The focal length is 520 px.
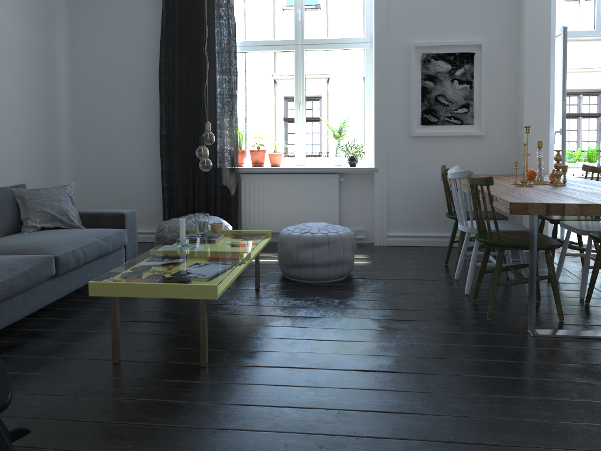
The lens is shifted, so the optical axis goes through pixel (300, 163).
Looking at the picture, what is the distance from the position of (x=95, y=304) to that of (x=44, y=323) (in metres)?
0.38

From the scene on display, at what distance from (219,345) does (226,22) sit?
10.9 ft

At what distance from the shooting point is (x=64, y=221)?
3.94 metres

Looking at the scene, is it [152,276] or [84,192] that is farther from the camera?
[152,276]

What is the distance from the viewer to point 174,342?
2.67 meters

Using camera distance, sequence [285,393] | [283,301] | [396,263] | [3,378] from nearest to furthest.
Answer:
1. [3,378]
2. [285,393]
3. [283,301]
4. [396,263]

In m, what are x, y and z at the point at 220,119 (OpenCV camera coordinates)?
(-0.79, -0.44, 5.10)

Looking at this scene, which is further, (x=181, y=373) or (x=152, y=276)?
(x=152, y=276)

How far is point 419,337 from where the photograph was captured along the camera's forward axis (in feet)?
8.90

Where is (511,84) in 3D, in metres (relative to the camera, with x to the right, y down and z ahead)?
(1.99, -0.75, 4.88)

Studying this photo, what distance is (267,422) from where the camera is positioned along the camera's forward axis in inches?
74.7

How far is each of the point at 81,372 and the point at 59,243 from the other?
1.21 meters

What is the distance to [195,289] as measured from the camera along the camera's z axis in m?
2.29

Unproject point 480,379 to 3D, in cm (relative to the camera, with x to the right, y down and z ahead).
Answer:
(78, 93, 222)

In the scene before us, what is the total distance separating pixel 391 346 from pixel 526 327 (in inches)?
32.5

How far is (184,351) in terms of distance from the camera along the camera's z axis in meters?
2.55

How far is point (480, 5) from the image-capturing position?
4.88 m

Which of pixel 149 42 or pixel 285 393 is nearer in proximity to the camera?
pixel 285 393

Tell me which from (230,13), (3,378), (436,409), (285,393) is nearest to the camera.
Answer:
(3,378)

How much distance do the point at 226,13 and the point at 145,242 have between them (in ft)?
8.06

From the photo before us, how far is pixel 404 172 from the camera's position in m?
5.04

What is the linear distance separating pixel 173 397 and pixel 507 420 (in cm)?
129

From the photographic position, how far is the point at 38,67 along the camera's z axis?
4.82m
